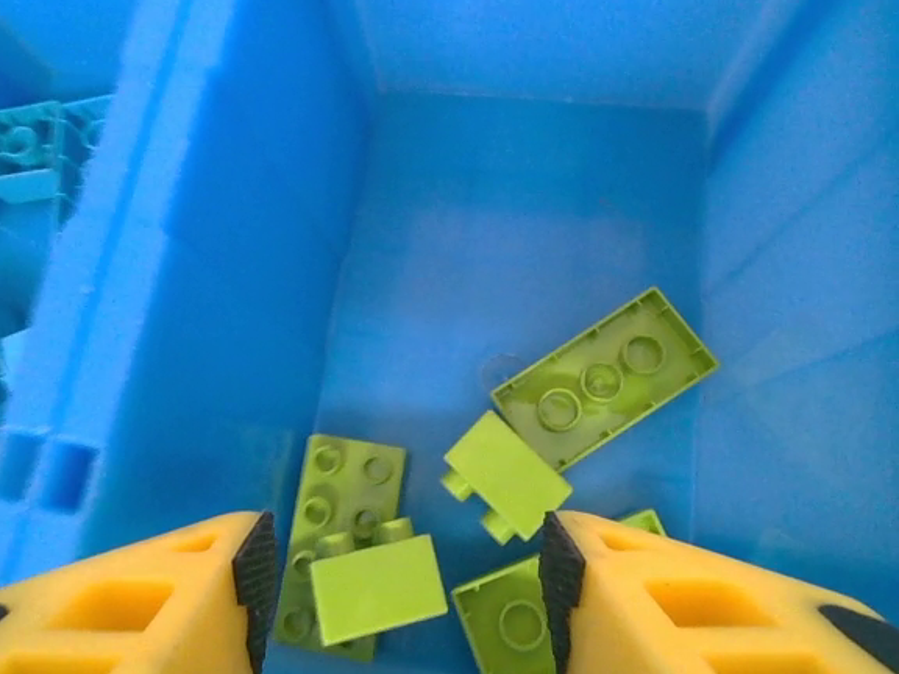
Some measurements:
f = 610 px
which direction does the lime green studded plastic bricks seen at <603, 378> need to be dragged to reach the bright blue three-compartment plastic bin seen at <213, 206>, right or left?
left
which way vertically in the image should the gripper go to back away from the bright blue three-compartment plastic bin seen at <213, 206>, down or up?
down
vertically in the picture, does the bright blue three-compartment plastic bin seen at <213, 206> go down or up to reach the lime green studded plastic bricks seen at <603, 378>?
down
